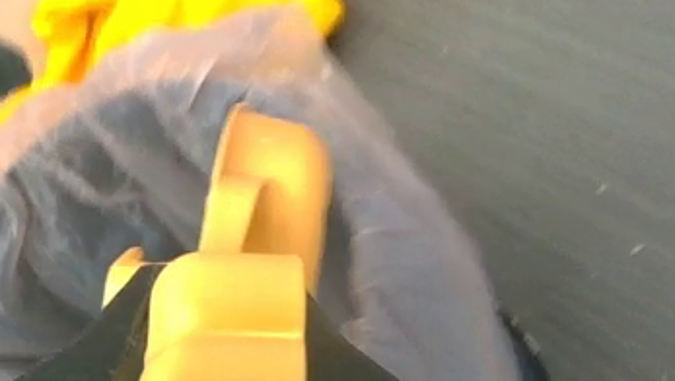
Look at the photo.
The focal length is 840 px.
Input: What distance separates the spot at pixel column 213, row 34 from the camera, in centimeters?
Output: ~35.2 centimeters
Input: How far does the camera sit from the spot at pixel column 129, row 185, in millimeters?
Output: ~385 millimeters
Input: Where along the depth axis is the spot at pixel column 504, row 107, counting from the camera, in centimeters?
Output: ~58.8 centimeters
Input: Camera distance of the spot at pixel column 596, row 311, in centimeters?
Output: ~50.8 centimeters
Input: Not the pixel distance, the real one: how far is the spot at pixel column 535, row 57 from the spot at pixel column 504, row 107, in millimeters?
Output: ~42 millimeters
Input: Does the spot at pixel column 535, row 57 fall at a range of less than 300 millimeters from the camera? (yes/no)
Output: No
